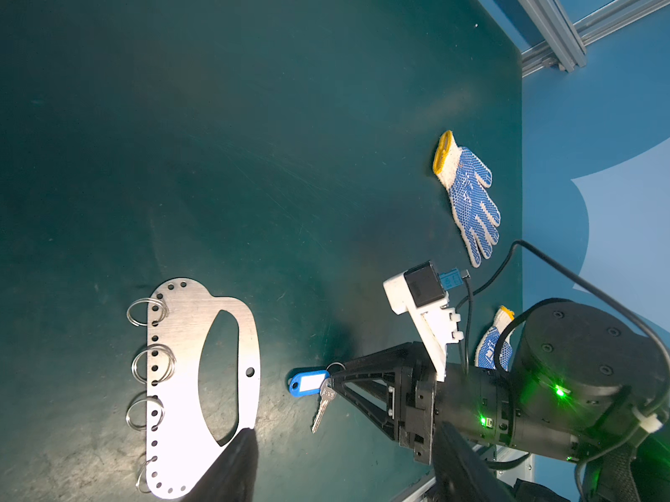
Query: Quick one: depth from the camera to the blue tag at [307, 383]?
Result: About 26.8 centimetres.
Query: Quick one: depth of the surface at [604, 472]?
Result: About 16.0 centimetres.
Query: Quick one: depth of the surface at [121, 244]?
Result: About 19.9 centimetres.
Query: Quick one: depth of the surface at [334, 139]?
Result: About 31.5 centimetres.
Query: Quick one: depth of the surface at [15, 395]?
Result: About 16.1 centimetres.
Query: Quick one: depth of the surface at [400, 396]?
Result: About 22.6 centimetres.
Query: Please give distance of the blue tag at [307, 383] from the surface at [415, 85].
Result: Looks like 38.3 centimetres.
